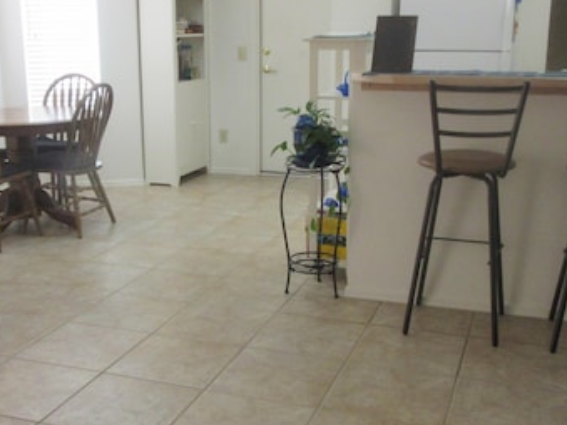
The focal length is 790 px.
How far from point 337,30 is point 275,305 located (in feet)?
7.19

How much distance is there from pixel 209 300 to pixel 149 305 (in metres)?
0.29

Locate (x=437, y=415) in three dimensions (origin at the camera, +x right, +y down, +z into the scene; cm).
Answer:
(52, 68, 268)

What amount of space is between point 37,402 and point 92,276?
1464 mm

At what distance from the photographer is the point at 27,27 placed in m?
6.13

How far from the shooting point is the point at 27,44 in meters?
6.16

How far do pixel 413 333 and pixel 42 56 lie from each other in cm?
411

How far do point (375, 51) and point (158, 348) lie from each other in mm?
1614

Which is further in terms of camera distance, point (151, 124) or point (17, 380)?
point (151, 124)

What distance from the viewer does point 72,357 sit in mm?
3108

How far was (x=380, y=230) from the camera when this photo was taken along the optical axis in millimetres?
3743

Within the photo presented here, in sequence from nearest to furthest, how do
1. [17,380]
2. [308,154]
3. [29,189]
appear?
[17,380] → [308,154] → [29,189]

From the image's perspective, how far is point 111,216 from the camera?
5.25m

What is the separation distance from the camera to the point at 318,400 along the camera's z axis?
2772 millimetres

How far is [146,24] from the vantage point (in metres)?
6.10

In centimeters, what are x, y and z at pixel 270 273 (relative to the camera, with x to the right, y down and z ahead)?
(-7, 32, 419)

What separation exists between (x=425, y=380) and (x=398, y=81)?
126 centimetres

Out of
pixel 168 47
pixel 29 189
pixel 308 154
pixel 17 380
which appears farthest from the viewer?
pixel 168 47

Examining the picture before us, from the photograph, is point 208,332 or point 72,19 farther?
point 72,19

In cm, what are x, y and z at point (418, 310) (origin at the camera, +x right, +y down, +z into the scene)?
(62, 45, 367)

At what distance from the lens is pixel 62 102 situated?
594 centimetres

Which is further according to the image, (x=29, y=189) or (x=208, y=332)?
(x=29, y=189)

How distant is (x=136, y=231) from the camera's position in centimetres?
505
